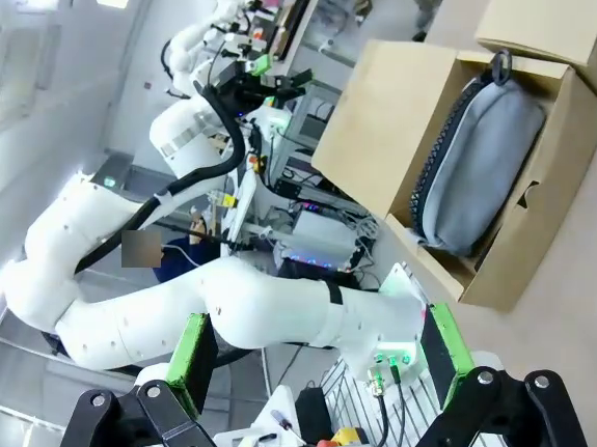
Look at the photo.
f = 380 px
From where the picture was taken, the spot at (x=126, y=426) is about 8.8 cm away.
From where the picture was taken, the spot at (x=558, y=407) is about 7.5 cm away.
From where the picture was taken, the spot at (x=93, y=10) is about 345.3 cm away.
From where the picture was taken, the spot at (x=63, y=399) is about 221.6 cm away.
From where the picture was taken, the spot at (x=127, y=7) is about 366.3 cm away.
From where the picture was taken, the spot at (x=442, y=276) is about 33.6 cm away.
